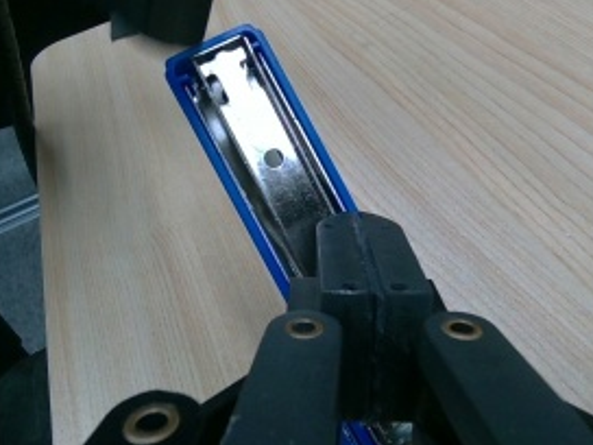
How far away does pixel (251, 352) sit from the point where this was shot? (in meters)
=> 0.167
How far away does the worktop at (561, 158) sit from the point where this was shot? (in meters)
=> 0.191
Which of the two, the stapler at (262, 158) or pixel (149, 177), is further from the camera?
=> pixel (149, 177)
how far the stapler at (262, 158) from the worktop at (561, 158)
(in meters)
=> 0.151
